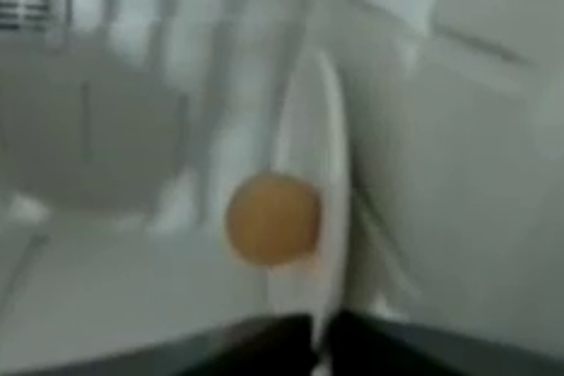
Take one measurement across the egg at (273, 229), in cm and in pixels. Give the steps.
True span ~ 3.8 cm
Opposite edges: (273, 172), (273, 266)
Span in pixels = 266 - 172 = 94 px
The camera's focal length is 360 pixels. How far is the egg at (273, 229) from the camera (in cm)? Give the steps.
Distance from the camera = focal length * true span / span in pixels = 360 * 3.8 / 94 = 14.6 cm
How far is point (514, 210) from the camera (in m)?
0.068
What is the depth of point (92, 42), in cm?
17.6
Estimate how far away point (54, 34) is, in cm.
16.9
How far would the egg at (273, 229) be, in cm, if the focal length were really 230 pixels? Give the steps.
Distance from the camera = focal length * true span / span in pixels = 230 * 3.8 / 94 = 9.3 cm
